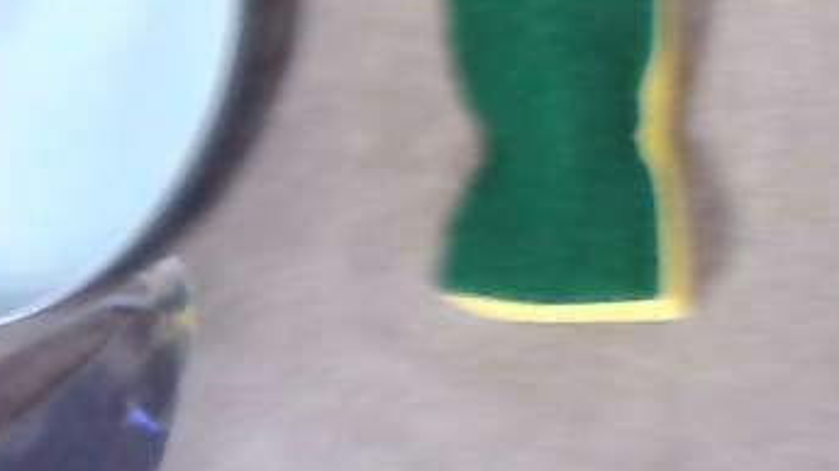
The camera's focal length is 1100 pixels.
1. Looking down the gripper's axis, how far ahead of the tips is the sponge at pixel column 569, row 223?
About 0.162 meters
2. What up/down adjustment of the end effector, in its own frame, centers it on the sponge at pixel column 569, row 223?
Down by 0.071 meters
